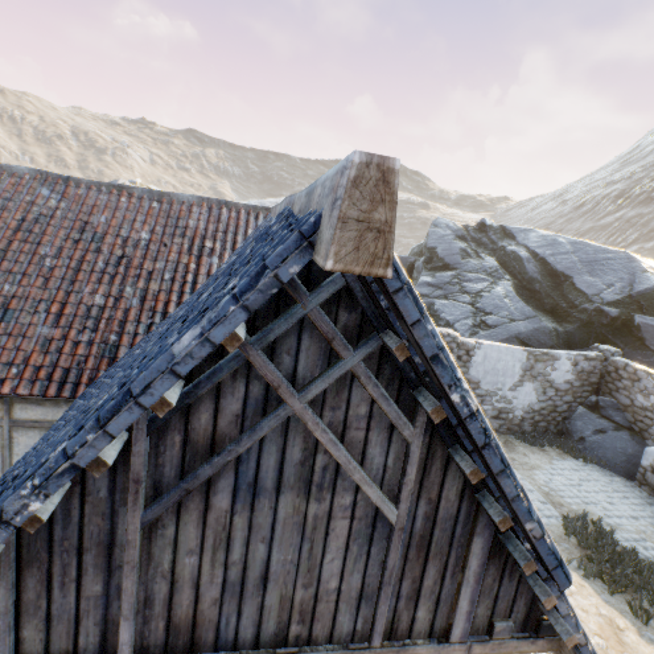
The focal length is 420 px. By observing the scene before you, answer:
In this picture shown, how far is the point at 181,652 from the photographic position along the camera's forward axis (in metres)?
2.81

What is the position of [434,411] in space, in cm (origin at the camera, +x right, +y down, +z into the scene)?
(59, 46, 232)

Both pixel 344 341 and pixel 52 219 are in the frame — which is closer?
pixel 344 341

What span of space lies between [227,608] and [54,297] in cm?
595

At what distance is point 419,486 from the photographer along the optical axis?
9.15 feet

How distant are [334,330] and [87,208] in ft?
24.5

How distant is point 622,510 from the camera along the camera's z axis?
10701 mm

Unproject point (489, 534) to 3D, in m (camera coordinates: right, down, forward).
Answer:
(1.11, 1.41, 2.93)

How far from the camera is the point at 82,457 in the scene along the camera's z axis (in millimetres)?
1894

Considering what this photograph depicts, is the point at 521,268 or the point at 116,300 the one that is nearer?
the point at 116,300

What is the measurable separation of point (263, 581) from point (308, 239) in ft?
7.36

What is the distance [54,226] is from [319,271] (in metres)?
7.21

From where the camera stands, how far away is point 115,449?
2203mm

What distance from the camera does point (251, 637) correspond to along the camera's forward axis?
9.43 feet

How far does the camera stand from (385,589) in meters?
2.91

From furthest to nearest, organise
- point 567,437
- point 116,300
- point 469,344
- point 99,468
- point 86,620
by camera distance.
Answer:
point 567,437
point 469,344
point 116,300
point 86,620
point 99,468

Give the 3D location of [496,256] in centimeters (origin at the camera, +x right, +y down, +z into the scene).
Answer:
(851, -355, 2081)

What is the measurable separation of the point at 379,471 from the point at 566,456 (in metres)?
13.0

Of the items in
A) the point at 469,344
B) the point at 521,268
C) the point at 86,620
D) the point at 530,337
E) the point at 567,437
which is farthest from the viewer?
the point at 521,268

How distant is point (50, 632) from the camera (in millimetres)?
2624

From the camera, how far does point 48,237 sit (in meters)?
7.38

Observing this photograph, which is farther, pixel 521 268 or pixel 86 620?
pixel 521 268

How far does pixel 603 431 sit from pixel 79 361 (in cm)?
1445
